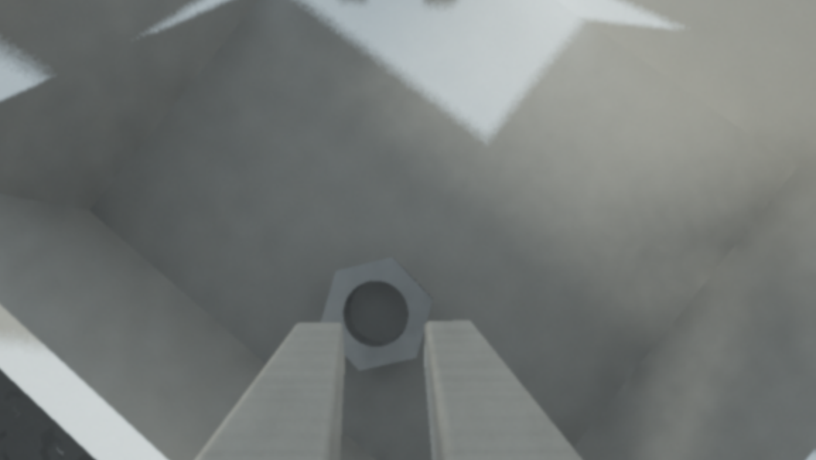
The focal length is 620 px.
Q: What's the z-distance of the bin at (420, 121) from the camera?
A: 17.2 centimetres.
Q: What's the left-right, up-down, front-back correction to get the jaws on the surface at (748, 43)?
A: 7.8 centimetres to the right / 3.8 centimetres up / 5.4 centimetres forward.
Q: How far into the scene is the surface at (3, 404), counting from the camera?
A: 18.1 centimetres.
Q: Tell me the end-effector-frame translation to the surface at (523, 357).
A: 3.8 centimetres to the right / 4.3 centimetres down / 4.3 centimetres forward.
